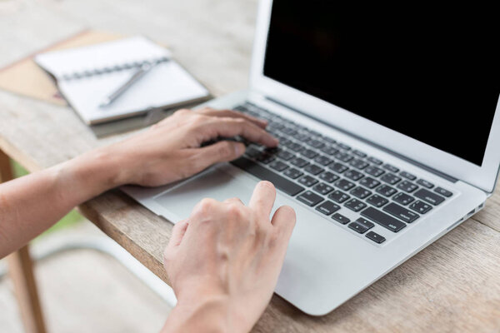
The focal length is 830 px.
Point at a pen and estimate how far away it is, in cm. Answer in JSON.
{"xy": [127, 84], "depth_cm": 100.7}
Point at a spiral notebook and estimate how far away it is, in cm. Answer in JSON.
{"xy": [113, 72], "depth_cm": 104.9}
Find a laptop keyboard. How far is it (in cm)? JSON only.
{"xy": [338, 179], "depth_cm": 84.8}
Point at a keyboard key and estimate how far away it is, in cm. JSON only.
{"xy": [267, 176], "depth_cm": 86.2}
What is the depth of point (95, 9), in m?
1.27
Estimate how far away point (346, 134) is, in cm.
92.0
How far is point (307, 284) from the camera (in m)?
0.73
